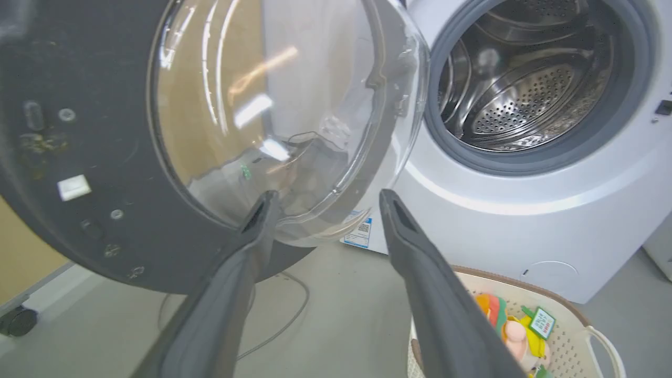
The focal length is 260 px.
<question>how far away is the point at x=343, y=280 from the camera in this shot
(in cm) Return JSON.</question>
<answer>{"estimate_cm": 67.6}</answer>
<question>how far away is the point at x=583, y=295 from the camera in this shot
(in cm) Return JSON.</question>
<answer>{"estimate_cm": 56.1}</answer>
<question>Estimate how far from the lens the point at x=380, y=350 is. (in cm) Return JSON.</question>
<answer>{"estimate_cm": 52.6}</answer>
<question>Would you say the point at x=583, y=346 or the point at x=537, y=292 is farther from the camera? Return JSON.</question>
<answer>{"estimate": "point at x=537, y=292"}</answer>
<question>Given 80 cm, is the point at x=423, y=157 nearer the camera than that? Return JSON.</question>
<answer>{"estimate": true}</answer>
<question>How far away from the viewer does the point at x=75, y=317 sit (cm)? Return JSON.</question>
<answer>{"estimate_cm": 58.1}</answer>
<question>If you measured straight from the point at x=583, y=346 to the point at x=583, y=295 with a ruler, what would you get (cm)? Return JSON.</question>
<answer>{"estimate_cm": 23.0}</answer>
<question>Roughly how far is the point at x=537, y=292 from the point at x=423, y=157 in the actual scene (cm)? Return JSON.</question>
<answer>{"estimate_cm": 33.7}</answer>
